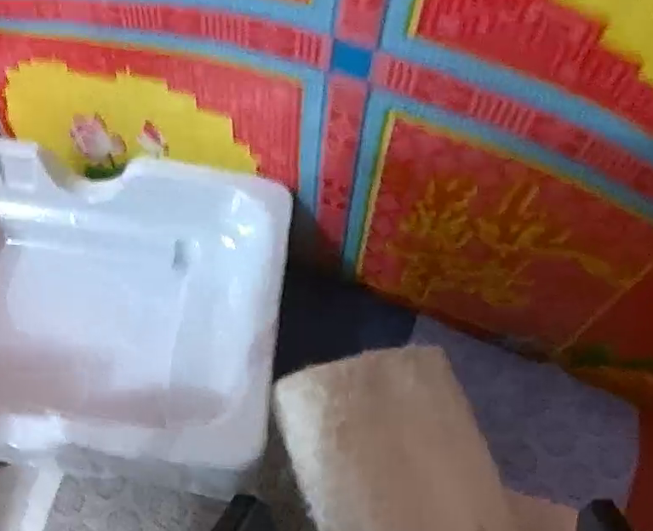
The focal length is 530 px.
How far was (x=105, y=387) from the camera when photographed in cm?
12.2

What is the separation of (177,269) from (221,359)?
32 mm

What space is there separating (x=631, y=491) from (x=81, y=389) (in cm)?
14.4

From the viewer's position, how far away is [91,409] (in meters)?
0.118

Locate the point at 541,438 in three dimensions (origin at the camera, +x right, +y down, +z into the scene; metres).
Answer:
(0.053, 0.042, 0.116)

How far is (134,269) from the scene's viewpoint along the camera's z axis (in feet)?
0.463

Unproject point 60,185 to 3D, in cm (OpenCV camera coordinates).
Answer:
(-7.7, -2.6, 13.6)

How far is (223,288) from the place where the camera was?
135 mm

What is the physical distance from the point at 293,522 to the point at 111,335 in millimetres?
67

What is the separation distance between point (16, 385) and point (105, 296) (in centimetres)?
3.5

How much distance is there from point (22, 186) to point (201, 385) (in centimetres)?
8.5

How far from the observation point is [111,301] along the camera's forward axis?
13.6cm

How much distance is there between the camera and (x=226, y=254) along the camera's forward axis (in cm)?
13.9

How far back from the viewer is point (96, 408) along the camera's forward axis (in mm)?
119

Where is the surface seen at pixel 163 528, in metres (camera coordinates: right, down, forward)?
(-0.038, 0.056, 0.102)

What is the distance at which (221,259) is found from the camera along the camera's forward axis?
0.139 meters

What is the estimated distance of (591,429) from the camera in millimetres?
118
